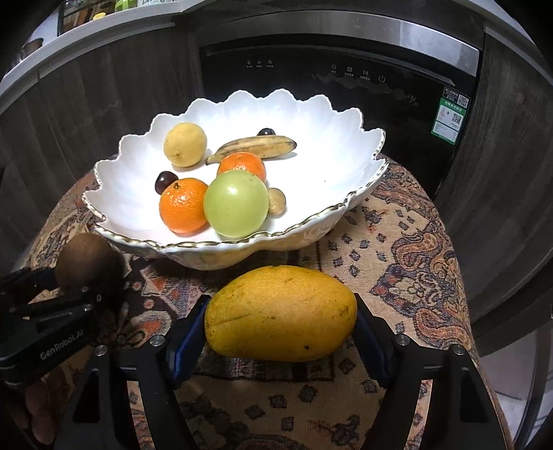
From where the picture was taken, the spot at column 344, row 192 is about 16 cm away.
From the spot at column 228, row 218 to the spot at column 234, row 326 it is 8 cm.
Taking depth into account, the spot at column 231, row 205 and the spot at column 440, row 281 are 18 cm apart.
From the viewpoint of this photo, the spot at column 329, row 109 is 24 cm away.
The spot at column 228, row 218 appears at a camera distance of 14 cm.
